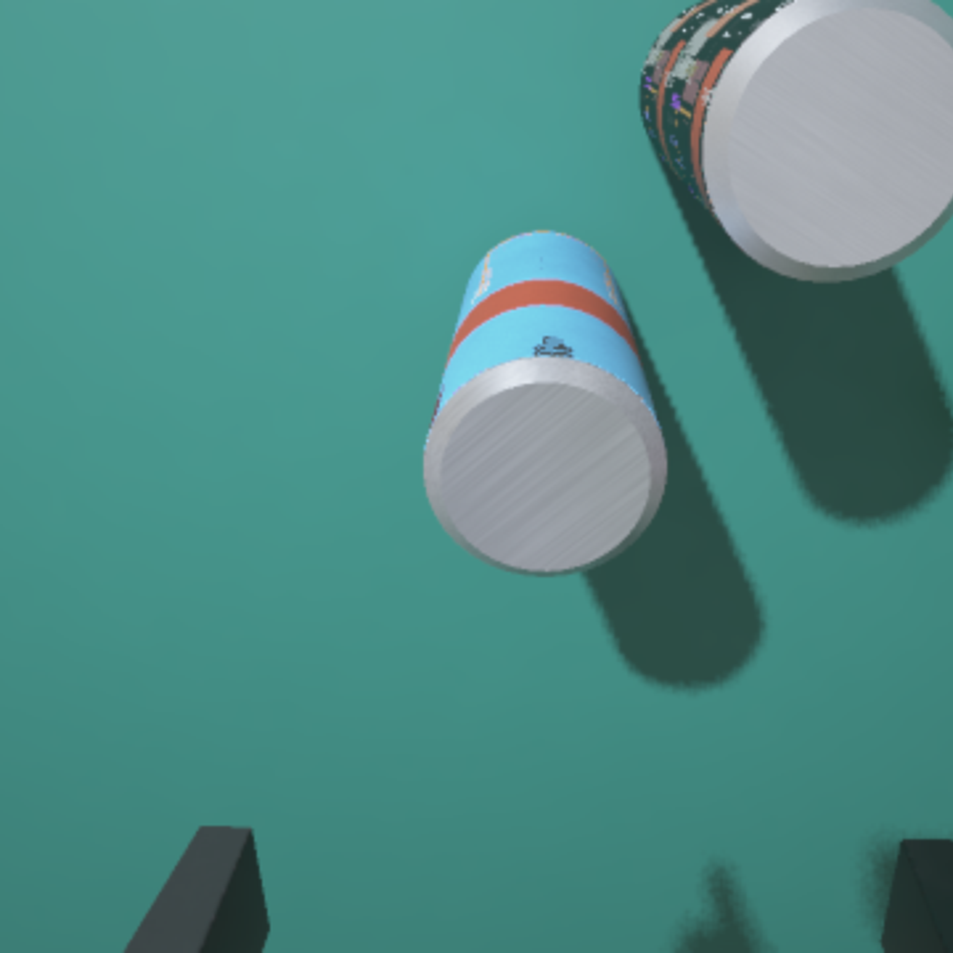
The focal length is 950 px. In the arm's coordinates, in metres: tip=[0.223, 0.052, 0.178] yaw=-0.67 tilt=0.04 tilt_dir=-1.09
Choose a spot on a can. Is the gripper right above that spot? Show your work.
Can: at (544, 414)
Going straight down, the gripper lands at: (556, 453)
Offset right in the image ≈ -0.002 m
Offset up in the image ≈ 0.009 m
Image right, in the arm's axes = (cos(yaw), sin(yaw)) = (cos(-0.67), sin(-0.67)) = (0.784, -0.621)
Image up, in the arm's axes = (-sin(yaw), cos(yaw)) = (0.621, 0.784)
Move = offset right * image right + offset up * image up = -0.002 * (0.784, -0.621) + 0.009 * (0.621, 0.784) = (0.004, 0.008) m
New position = tip + move = (0.223, 0.052) + (0.004, 0.008) = (0.227, 0.060) m
Distance to move = sqrt(0.004^2 + 0.008^2) = 0.009 m
Lined up (within 0.02 m)? 0.009 < 0.02, so yes
